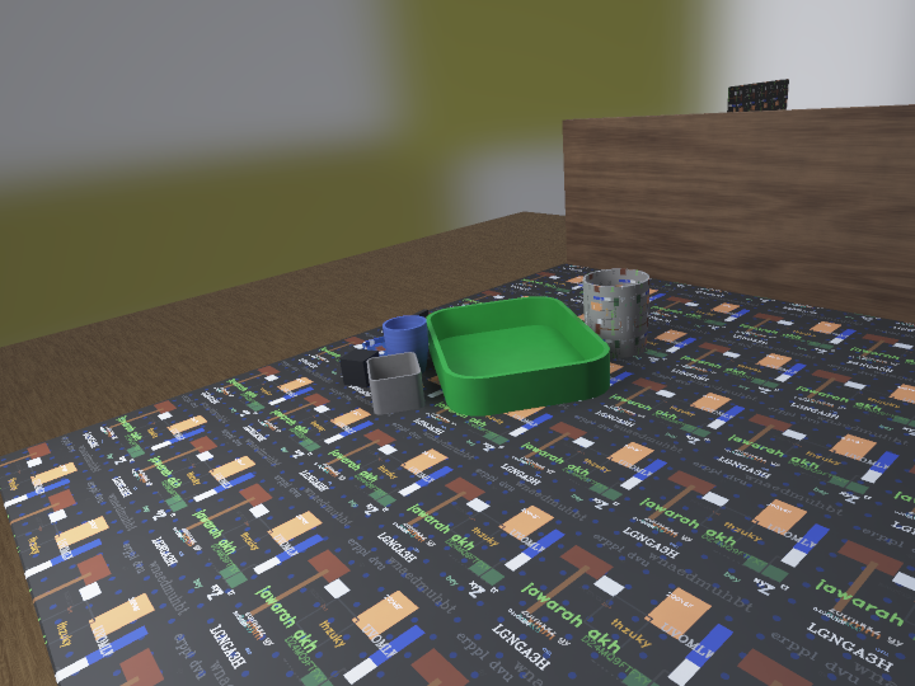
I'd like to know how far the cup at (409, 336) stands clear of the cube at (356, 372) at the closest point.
approximately 12 mm

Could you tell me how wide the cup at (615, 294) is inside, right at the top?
approximately 91 mm

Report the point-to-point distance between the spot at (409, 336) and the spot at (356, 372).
approximately 97 mm

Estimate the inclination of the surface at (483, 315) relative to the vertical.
approximately 0 degrees

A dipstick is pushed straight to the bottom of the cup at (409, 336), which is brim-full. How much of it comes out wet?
approximately 71 mm

